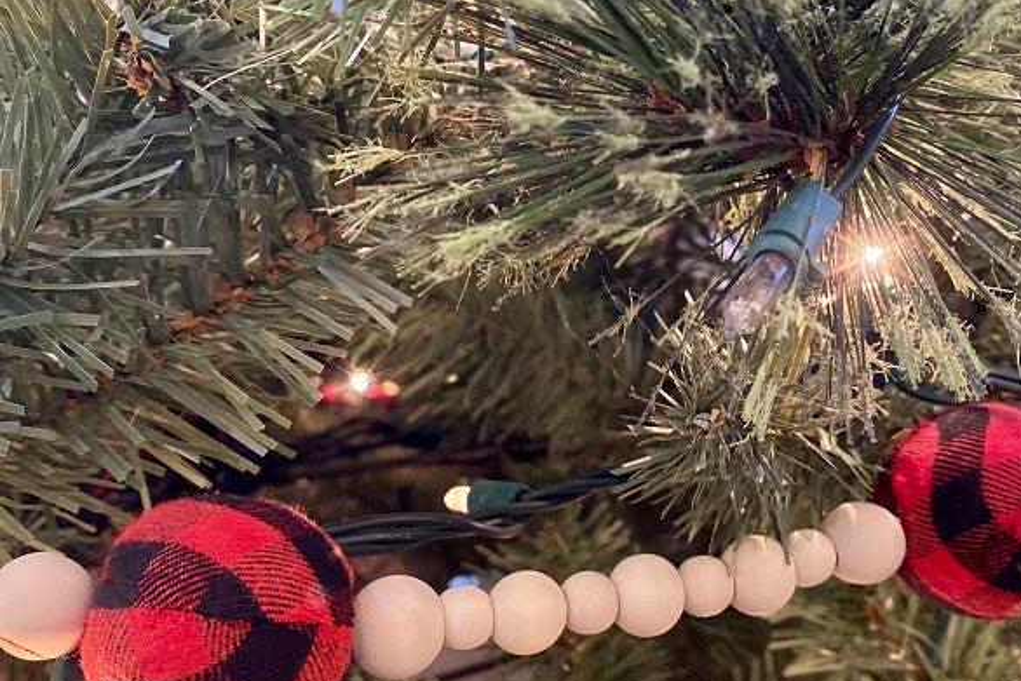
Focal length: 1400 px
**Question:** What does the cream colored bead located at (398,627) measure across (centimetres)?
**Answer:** Something like 1.5 centimetres.

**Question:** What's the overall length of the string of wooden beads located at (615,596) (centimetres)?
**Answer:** It's 8.8 centimetres long.

